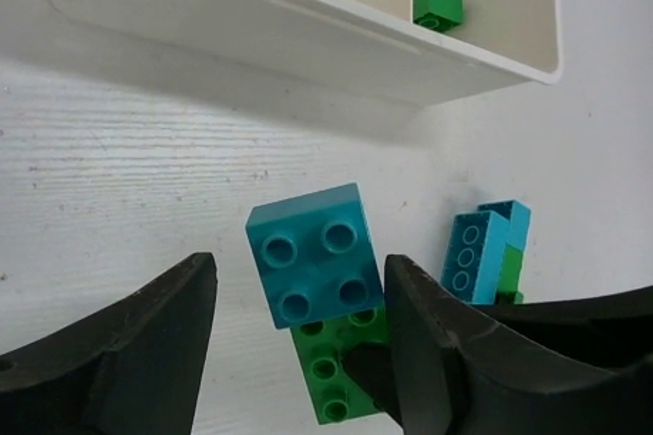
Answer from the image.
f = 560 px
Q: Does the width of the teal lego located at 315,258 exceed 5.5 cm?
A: No.
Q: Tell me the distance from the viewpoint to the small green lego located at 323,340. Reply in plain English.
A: Roughly 17.3 cm.
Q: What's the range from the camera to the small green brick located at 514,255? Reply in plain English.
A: 36.9 cm.
